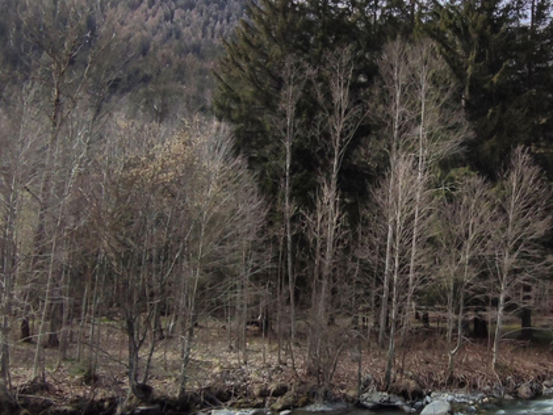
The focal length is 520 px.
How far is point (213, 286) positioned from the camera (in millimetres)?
20957

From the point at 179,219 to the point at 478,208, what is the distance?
11.7 meters

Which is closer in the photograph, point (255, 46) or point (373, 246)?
point (373, 246)

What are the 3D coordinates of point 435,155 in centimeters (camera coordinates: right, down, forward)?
(656, -213, 2099)

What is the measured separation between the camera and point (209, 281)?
21451 mm

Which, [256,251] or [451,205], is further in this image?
[256,251]

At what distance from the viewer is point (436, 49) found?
25181 millimetres

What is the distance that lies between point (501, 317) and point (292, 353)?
865 centimetres

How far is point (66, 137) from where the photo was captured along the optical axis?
1951 cm

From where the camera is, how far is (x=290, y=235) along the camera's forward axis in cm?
2309

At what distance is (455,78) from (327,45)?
667 cm

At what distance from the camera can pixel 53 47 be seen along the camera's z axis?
1965 cm

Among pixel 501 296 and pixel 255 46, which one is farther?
pixel 255 46

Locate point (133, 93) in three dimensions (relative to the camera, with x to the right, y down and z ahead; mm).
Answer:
(-11969, -9647, 46104)

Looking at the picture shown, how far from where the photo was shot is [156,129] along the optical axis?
72.1 ft

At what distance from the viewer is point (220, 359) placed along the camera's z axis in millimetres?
21455

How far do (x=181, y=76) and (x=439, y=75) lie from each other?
168 feet

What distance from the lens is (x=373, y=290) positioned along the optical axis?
65.0ft

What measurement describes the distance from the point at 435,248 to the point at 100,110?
48.9ft

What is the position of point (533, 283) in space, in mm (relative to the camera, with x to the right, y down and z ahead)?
(11496, 3370, 22317)

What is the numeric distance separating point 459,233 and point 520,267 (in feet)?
10.4
